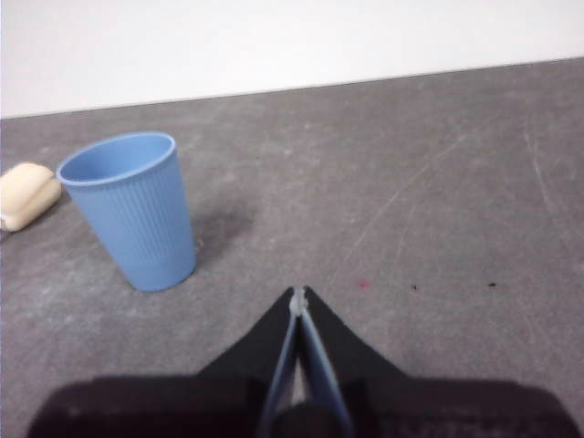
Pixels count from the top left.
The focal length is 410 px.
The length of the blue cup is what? Approx. 4.8 inches
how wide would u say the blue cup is Approx. 2.9 inches
